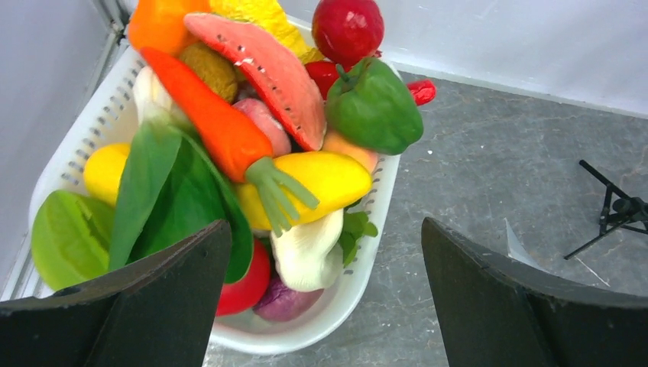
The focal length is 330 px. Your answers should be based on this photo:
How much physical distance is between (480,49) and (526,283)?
57.9 cm

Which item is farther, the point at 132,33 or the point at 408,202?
the point at 408,202

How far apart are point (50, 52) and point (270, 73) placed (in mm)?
328

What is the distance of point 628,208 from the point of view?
19.11 inches

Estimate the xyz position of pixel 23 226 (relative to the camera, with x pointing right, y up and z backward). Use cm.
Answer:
(-38.6, -5.3, -41.2)

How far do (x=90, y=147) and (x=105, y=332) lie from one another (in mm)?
290

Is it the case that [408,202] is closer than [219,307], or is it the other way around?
[219,307]

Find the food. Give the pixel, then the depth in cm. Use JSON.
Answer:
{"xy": [306, 179], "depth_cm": 26.0}

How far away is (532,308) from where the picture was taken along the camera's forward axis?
6.8 cm

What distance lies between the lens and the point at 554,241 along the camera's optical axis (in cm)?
51.3

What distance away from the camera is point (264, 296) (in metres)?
0.299

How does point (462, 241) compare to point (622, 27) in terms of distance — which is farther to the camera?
point (622, 27)

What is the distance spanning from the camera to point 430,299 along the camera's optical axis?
0.447m

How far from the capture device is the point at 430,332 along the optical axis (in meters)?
0.432

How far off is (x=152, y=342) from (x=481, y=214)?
1.662 feet

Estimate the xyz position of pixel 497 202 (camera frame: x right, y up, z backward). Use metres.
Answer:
(0.266, -0.028, -0.519)

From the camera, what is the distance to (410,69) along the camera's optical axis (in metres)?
0.579

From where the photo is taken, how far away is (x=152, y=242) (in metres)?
0.203
